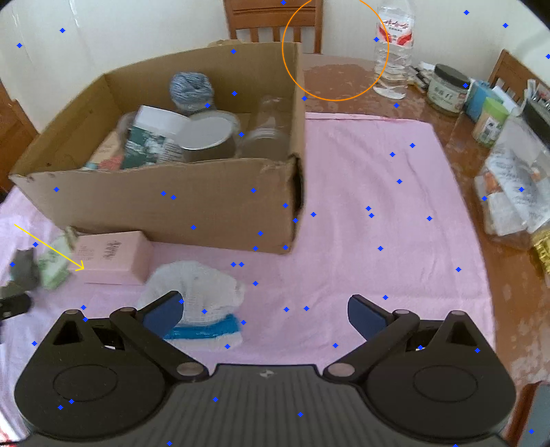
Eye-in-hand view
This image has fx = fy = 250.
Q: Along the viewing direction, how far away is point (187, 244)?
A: Approximately 21.6 cm
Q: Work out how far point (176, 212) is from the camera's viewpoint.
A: Approximately 16.5 cm
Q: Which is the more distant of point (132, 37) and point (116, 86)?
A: Point (132, 37)
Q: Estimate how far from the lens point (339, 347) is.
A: Approximately 16.4 cm
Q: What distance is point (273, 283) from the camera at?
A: Approximately 19.5 cm
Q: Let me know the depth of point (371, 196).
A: Approximately 23.4 cm
